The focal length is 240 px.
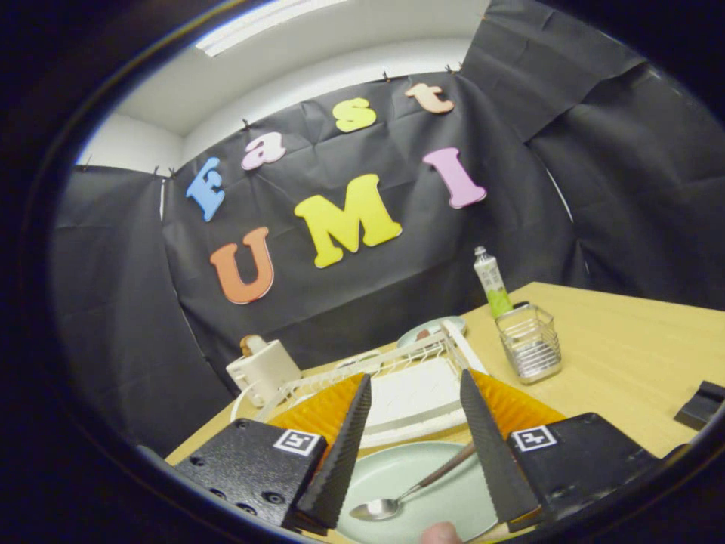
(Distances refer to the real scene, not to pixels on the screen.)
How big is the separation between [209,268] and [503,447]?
1.151 meters

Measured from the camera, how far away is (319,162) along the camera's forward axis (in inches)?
35.36

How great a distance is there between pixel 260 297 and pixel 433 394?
777 mm

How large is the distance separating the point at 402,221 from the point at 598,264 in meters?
0.855

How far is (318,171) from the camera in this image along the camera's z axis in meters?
0.898

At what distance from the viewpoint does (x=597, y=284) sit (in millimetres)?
669

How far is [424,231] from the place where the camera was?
0.858 m

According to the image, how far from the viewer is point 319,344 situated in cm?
88.8

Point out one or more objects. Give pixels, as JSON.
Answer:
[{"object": "plate", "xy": [445, 499]}]

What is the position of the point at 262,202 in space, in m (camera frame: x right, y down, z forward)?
(-0.429, -0.322, 0.913)

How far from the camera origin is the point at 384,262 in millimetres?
875

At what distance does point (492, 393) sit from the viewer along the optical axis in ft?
0.324

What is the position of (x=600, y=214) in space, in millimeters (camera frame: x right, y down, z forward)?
(858, -267, 548)

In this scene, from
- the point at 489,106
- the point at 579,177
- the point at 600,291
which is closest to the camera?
the point at 579,177

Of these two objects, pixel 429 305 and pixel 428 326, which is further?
pixel 429 305

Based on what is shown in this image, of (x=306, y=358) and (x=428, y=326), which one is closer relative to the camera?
(x=428, y=326)

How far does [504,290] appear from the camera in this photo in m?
0.528

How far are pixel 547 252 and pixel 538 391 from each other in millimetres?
790
